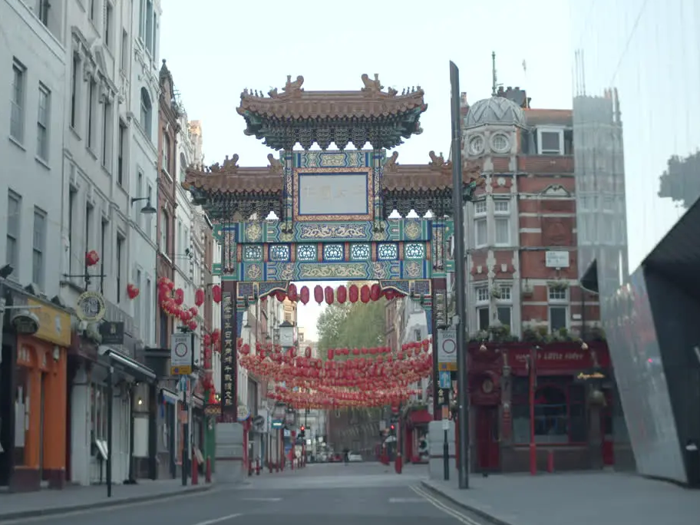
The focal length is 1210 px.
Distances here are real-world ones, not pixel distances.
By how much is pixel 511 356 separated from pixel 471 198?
772cm

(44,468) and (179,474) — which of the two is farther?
(179,474)

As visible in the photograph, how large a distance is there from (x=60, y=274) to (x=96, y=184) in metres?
5.67

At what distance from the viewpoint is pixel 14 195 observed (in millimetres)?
29953

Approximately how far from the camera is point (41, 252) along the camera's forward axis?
32239 mm

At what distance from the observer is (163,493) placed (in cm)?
3113

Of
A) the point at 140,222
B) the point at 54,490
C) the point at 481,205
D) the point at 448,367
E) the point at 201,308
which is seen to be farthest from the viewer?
the point at 201,308

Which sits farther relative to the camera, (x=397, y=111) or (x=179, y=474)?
(x=179, y=474)

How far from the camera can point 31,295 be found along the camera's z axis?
30.0 m

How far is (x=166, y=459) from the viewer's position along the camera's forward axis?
51803 mm

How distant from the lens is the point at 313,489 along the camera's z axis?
35091 mm

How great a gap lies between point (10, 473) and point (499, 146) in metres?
31.6

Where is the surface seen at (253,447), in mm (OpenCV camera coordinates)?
(-6088, 11666, 76498)

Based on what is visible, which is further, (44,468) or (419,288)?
(419,288)

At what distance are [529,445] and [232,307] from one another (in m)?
13.5

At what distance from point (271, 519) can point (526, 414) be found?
3093cm

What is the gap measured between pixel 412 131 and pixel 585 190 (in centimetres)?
830

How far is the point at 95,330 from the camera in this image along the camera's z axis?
35652 mm

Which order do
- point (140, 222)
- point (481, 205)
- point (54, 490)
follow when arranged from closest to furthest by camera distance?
point (54, 490)
point (140, 222)
point (481, 205)

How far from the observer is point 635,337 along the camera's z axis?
3172 centimetres

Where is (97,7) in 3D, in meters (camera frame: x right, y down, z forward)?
(-8.13, -8.23, 38.99)

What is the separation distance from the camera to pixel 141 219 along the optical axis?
153 feet

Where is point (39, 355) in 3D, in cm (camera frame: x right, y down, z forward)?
(-803, 241, 3130)
